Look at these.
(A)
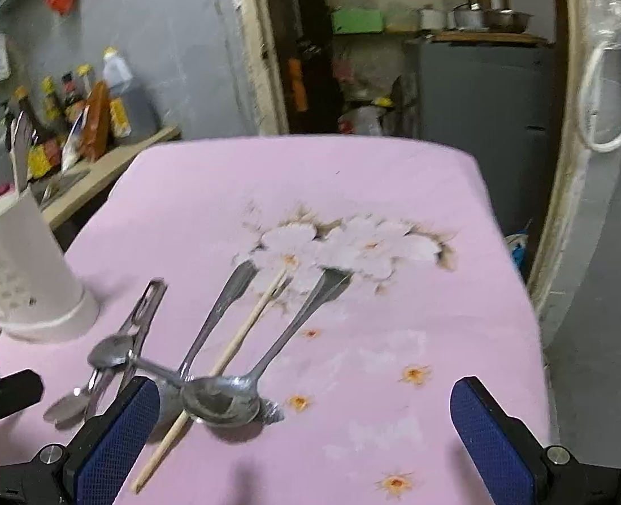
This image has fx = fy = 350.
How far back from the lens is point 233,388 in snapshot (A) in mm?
181 mm.
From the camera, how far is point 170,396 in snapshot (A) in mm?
186 mm.
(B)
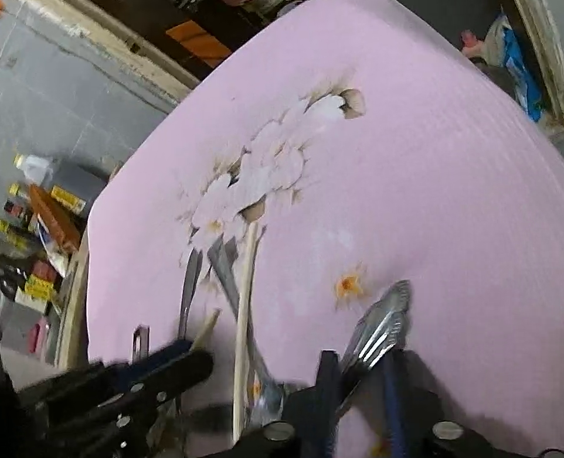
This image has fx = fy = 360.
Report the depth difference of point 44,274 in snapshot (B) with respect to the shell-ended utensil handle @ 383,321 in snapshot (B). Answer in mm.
683 mm.
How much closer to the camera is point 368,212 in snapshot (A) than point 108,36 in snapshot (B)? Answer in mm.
240 mm.
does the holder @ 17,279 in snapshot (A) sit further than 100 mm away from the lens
Yep.
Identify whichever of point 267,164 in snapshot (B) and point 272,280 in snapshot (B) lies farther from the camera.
Point 267,164 in snapshot (B).
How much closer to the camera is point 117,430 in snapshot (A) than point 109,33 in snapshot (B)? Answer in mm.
501 mm.
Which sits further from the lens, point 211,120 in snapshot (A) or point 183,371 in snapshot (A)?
Point 211,120 in snapshot (A).
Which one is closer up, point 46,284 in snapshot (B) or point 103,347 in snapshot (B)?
Point 103,347 in snapshot (B).
